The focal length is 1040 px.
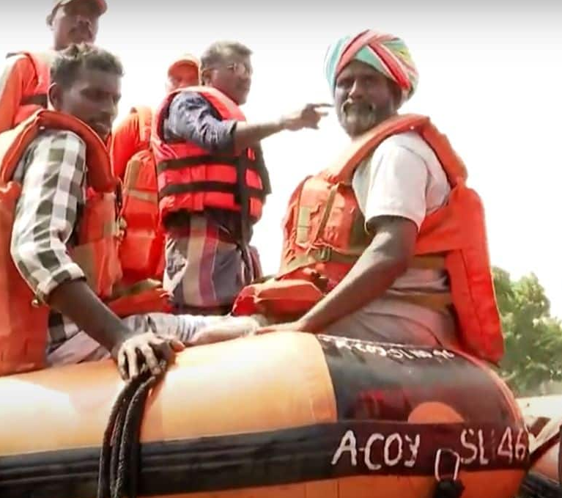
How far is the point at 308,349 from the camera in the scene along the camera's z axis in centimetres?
243

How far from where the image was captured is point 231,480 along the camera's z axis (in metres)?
2.32

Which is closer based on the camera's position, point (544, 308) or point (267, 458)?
point (267, 458)

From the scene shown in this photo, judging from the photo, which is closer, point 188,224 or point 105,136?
point 105,136

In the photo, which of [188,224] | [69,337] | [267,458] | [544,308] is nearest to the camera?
[267,458]

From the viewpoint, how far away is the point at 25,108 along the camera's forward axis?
425cm

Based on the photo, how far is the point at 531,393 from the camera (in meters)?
12.5

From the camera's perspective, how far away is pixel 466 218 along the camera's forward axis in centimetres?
293

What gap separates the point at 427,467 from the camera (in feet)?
7.97

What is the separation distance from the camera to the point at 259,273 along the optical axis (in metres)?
4.35

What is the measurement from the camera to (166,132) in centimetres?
419

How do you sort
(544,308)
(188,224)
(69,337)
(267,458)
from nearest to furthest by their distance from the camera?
(267,458)
(69,337)
(188,224)
(544,308)

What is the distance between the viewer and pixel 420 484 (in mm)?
2417

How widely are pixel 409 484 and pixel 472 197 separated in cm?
92

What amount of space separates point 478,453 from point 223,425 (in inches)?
25.1

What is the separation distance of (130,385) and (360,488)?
0.58 metres

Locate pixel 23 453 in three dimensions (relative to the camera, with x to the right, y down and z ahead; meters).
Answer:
(-0.60, 0.47, 2.41)

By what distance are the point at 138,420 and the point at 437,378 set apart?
2.38ft

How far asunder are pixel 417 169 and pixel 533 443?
985 mm

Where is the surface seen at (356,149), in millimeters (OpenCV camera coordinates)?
(213, -281, 2929)

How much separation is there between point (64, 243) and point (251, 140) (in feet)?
4.58

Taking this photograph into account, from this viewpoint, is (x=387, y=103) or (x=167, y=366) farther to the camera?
(x=387, y=103)

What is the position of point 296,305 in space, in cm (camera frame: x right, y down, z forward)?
(4, 15, 284)
